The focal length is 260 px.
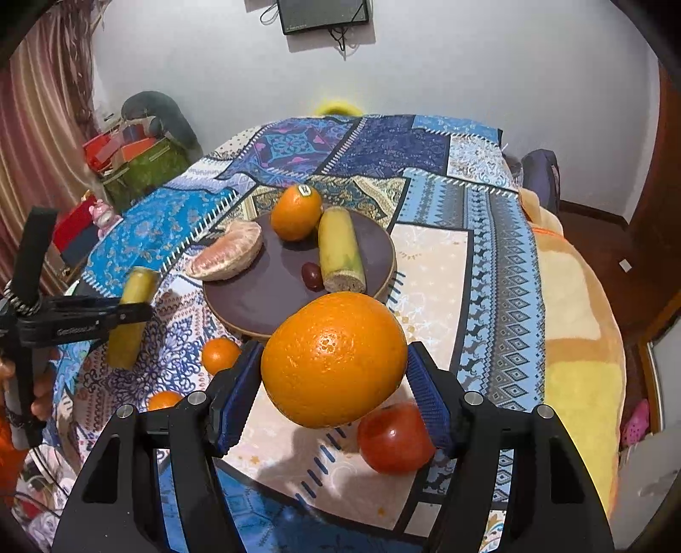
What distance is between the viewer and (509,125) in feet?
3.042

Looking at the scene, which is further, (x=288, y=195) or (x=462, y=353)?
(x=288, y=195)

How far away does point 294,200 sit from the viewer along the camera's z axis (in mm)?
260

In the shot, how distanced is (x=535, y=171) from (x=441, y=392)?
4.485 ft

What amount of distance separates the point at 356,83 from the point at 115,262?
1.221m

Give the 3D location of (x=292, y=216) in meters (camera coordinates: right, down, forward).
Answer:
(-0.041, -0.066, 0.262)

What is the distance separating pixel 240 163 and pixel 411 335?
0.443 m

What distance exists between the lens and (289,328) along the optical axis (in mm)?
104

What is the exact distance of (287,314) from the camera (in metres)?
0.226

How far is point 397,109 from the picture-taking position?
1.052 meters

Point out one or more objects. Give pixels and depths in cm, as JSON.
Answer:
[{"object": "pomelo wedge", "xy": [226, 256], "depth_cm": 24.8}, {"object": "dark red grape", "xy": [312, 275], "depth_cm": 23.7}, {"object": "dark round plate", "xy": [264, 298], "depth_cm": 24.1}, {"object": "red tomato", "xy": [394, 438], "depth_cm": 12.3}]

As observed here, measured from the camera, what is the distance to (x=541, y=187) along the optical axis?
2.938ft

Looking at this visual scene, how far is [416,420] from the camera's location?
12.9 centimetres

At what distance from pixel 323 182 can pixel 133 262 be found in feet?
1.047

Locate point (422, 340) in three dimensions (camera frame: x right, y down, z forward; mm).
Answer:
(72, 47, 199)

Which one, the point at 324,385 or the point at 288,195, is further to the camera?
the point at 288,195

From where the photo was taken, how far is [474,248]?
25.0cm

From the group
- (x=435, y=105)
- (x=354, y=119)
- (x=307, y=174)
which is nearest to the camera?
(x=307, y=174)
